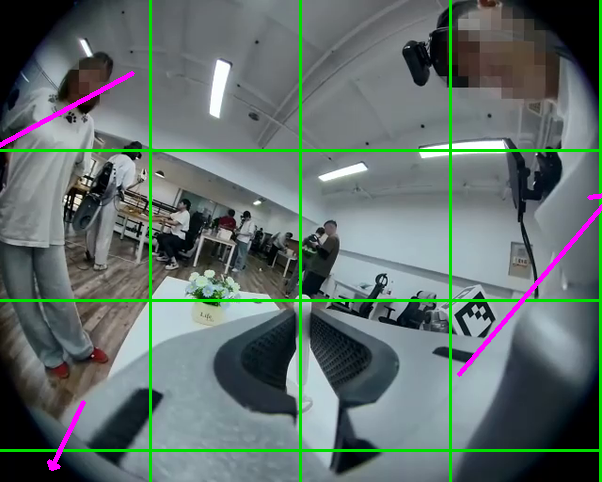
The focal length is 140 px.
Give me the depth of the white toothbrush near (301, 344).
I'd say 0.09 metres.

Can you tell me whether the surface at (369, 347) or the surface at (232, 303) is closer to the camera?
The surface at (369, 347), by the look of it.

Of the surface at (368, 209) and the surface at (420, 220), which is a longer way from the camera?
The more distant is the surface at (368, 209).

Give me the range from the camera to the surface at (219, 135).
2.65 metres from the camera.

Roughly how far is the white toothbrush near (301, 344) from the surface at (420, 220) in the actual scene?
Roughly 3.38 metres.

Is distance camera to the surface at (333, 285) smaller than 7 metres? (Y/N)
Y

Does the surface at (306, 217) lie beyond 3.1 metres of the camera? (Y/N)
Y

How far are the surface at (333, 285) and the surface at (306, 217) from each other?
They're about 2.17 metres apart.

